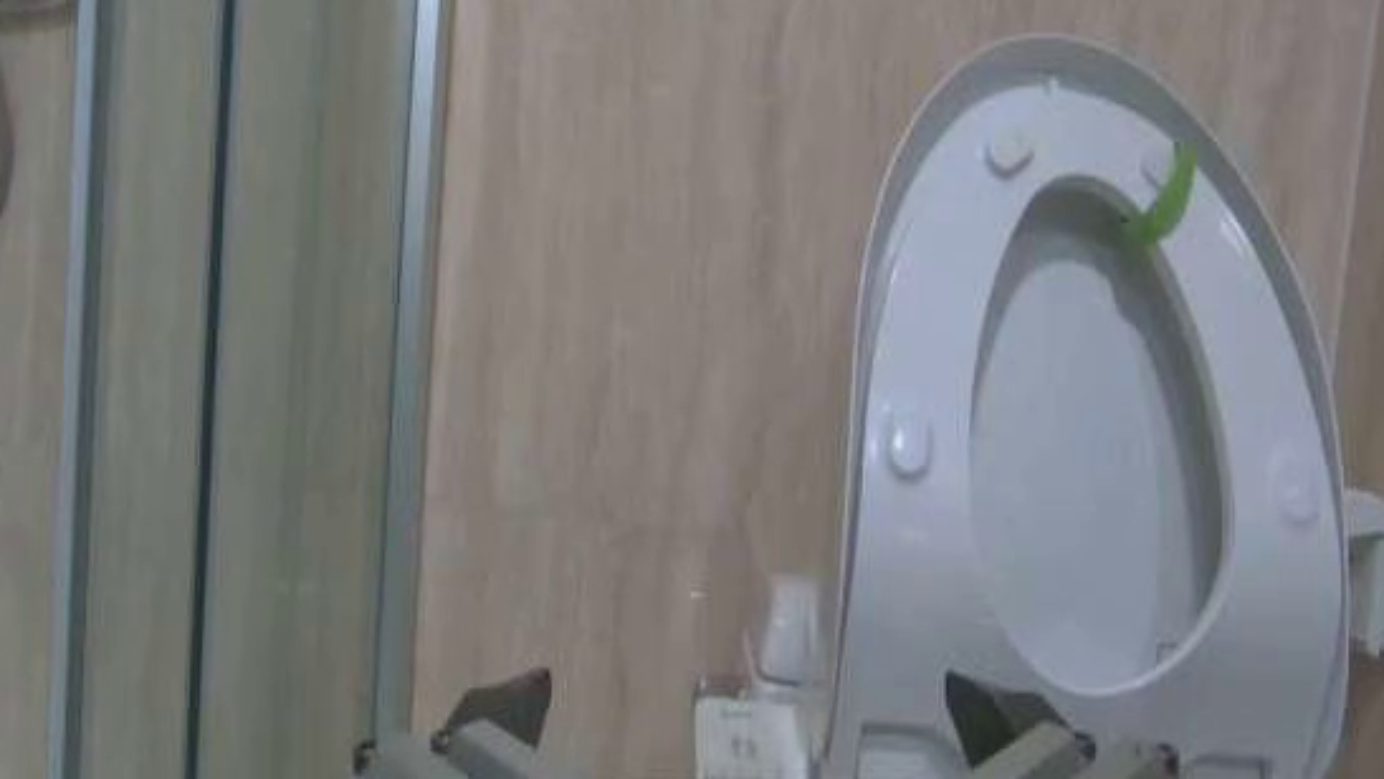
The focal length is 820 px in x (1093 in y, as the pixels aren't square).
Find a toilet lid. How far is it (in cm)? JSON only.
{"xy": [1096, 494], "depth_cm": 67.6}
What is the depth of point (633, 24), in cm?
90.0
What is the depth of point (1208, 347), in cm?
62.7
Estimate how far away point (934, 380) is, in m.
0.606
